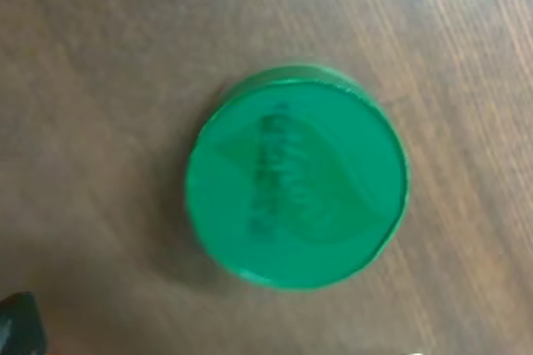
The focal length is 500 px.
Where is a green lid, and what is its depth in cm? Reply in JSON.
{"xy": [298, 177], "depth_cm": 14.7}
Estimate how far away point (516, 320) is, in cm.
26.2
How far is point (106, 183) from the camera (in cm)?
22.9
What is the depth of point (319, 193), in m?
0.149
